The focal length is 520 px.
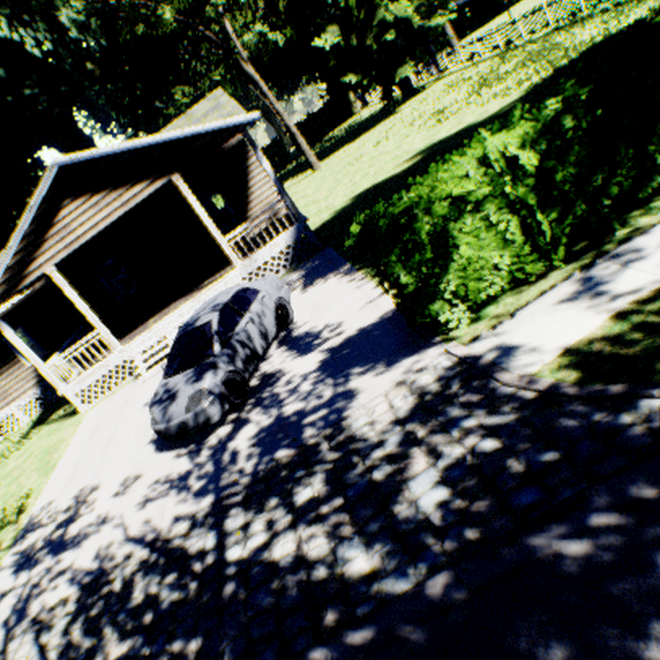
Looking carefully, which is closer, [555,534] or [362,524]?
[555,534]

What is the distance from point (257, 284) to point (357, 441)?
6.29 m

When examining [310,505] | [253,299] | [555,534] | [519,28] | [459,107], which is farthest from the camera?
[519,28]

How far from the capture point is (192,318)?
11.5 meters

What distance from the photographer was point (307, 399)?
29.1ft

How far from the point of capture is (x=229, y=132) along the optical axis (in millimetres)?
15747

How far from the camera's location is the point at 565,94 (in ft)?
23.5

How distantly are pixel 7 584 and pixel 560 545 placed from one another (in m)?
10.1

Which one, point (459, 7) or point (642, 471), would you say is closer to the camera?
point (642, 471)

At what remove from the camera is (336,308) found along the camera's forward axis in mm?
11770

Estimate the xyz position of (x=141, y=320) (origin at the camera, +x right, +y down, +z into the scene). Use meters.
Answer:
(-7.66, -0.35, 20.35)

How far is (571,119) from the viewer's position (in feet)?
24.2

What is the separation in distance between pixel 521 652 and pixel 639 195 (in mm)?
6254

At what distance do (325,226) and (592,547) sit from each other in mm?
16924

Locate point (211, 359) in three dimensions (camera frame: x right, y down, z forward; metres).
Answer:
(-2.39, 0.60, 10.09)

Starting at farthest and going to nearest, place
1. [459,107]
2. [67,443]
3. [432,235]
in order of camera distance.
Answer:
[459,107] → [67,443] → [432,235]

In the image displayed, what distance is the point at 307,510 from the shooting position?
6.27 metres

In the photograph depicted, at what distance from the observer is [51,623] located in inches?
289

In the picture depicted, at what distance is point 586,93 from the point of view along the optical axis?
705 cm

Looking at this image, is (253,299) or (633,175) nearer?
(633,175)

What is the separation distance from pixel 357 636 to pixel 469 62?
38378 millimetres

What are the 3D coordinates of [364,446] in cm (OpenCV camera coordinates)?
(41, 154, 677)

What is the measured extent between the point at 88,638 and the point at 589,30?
82.6 feet
